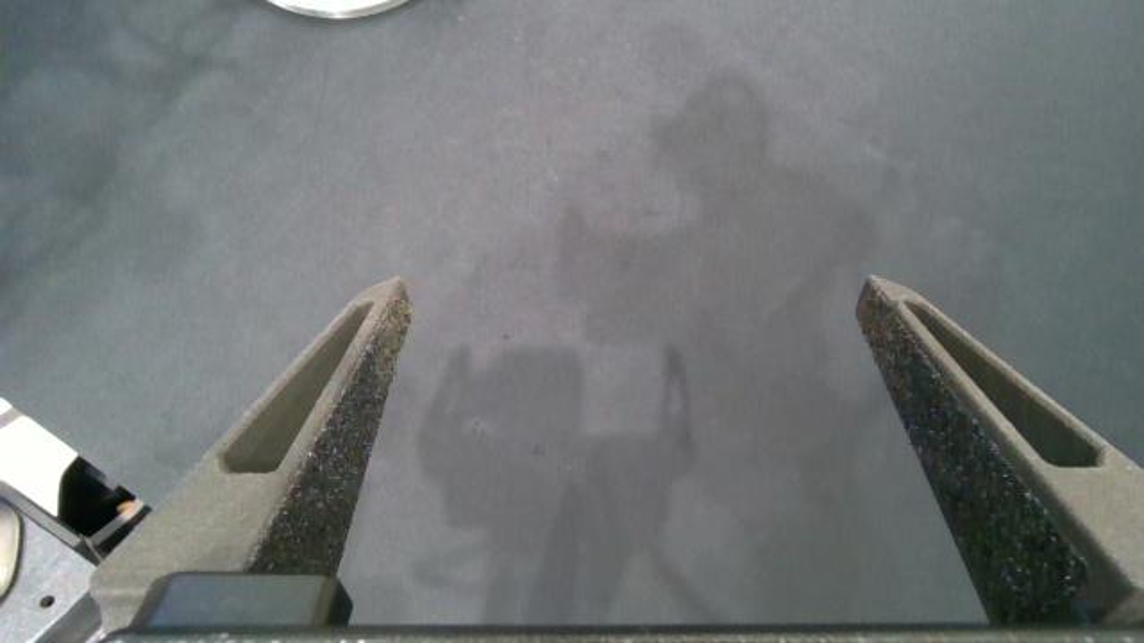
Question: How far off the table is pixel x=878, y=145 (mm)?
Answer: 0 mm

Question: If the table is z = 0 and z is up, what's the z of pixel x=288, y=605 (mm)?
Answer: 221 mm

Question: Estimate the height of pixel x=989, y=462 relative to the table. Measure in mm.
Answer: 205 mm

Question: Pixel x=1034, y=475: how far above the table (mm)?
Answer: 213 mm

